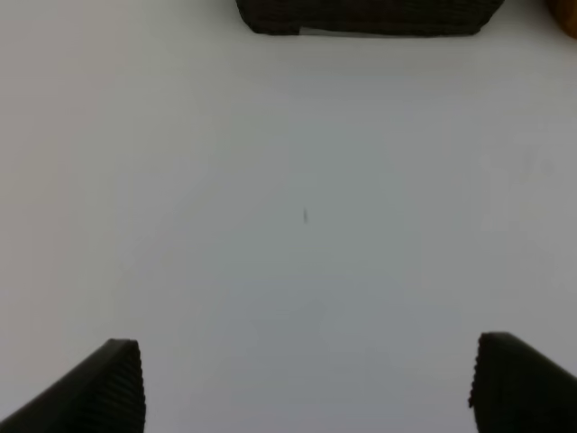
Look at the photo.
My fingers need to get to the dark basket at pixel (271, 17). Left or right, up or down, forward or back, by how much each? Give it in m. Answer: Left by 0.020 m, then up by 0.049 m, then forward by 0.425 m.
